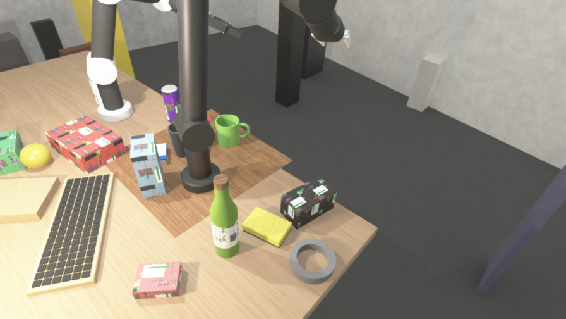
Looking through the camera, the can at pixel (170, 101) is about 115 cm away.
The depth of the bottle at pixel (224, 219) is 70 cm.
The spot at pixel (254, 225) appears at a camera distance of 83 cm.
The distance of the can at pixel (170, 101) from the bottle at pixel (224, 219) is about 62 cm.
